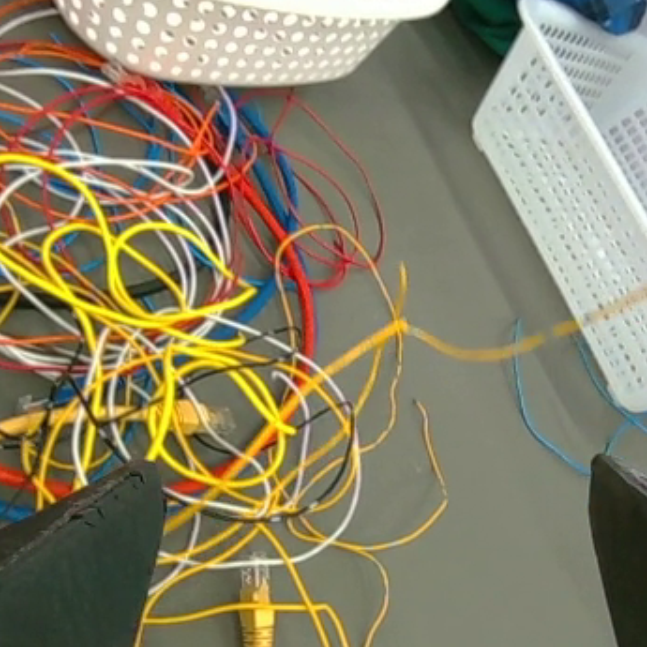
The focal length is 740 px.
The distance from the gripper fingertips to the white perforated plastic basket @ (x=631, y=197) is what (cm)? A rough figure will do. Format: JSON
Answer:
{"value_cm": 41}
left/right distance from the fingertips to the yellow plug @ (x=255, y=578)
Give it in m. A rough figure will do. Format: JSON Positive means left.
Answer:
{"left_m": 0.05}
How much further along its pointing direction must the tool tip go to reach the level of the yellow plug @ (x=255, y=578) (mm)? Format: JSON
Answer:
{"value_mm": 55}
